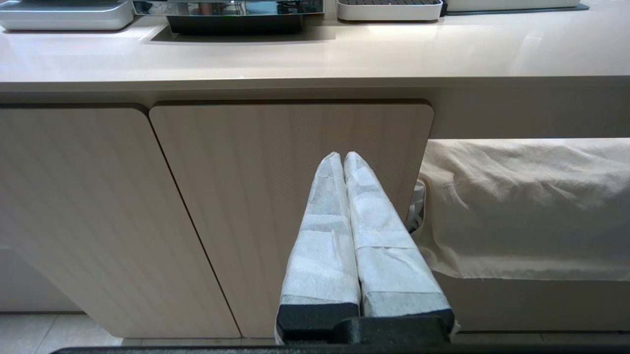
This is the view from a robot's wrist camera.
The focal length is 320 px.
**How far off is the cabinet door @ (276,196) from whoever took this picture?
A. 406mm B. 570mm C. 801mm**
B

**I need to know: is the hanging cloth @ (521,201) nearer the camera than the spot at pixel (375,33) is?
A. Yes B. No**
B

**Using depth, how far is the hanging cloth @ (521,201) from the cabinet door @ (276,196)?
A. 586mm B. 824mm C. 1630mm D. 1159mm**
A

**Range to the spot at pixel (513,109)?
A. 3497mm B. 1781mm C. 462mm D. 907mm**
C

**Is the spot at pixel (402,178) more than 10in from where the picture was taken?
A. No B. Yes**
B

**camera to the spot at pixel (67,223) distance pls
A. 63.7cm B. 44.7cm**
A

